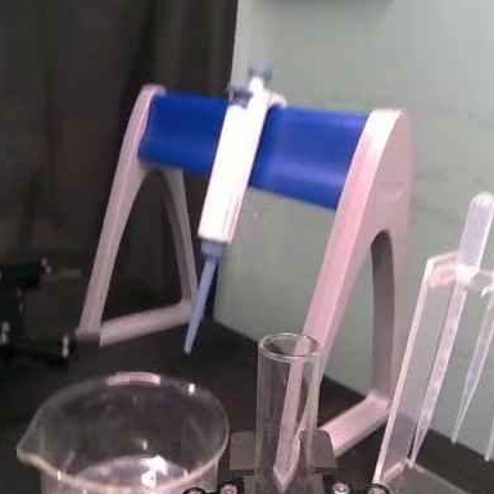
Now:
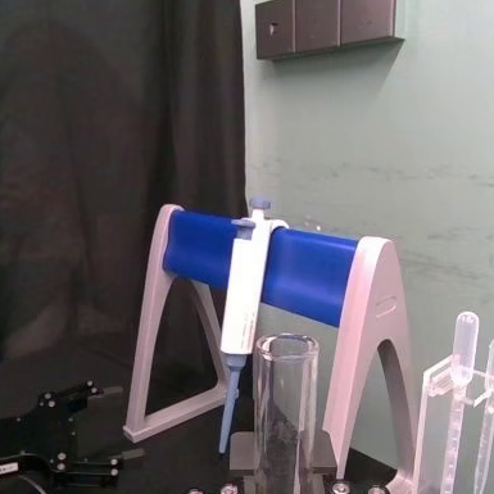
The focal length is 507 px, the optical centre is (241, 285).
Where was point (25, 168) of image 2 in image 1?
out of view
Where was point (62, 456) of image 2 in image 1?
[5, 326]
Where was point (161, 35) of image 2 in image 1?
out of view
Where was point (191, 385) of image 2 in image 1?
[154, 302]
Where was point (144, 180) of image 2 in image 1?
[120, 86]
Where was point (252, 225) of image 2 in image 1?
[249, 93]
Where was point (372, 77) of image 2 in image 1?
[378, 0]
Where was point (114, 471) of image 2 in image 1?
[65, 352]
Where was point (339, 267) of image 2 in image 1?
[343, 144]
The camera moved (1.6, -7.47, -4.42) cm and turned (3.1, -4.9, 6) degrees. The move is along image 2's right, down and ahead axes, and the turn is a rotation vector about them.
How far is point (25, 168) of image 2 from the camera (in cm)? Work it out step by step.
Same point in image 1: out of view, so can't triangulate
Depth by eye ≈ 78.2 cm
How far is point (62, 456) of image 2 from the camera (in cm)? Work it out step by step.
Same point in image 1: (5, 326)
Lens distortion: small
With the camera's turn undone = (5, 326) rotated by (-3.1, 4.9, -6) degrees = (61, 373)
Disparity in y = 373 − 456 = -83 px
Pixels from centre = 373 − 285 = 88 px
Depth = (focal length × move down − pixels from centre × move ahead) / disparity = (507 × (-7.47) − 88 × (-4.42)) / (-83) = (-3787.29 − (-388.96)) / (-83) = -3398.33 / (-83) = 40.9 cm
